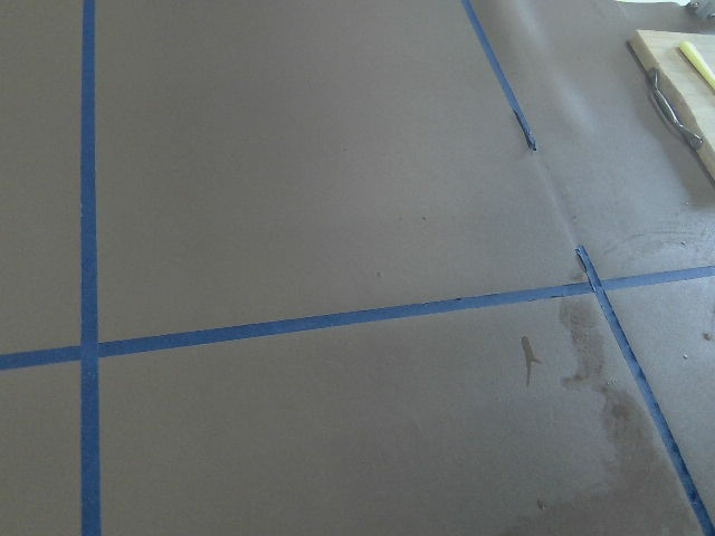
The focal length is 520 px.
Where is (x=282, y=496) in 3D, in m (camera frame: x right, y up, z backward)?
(-0.047, -0.138, -0.319)

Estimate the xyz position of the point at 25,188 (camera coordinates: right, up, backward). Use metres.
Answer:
(-0.239, 0.059, -0.372)

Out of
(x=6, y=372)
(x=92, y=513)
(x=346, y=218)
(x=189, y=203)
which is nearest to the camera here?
(x=92, y=513)

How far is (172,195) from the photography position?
397 mm

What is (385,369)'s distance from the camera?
0.37 m

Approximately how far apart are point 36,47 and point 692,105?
26.27 inches

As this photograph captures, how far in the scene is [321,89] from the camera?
0.49 meters

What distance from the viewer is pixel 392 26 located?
555mm

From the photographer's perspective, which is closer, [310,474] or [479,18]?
[310,474]

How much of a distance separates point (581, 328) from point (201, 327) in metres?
0.30

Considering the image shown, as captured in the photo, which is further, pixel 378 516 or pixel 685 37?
pixel 685 37

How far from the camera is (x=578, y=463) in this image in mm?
373

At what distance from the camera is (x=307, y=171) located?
438 millimetres

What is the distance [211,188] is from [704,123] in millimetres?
539

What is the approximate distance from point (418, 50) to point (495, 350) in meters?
0.33

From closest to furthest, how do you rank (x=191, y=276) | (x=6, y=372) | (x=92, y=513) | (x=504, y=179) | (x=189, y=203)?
1. (x=92, y=513)
2. (x=6, y=372)
3. (x=191, y=276)
4. (x=189, y=203)
5. (x=504, y=179)

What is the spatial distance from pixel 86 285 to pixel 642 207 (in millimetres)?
499

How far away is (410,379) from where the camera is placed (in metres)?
0.37

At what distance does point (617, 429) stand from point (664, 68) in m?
0.45

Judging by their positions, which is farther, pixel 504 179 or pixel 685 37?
pixel 685 37

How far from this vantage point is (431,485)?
1.124 feet

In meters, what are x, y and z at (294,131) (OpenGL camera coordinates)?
(-0.056, 0.123, -0.456)

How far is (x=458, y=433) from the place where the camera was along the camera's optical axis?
363 millimetres
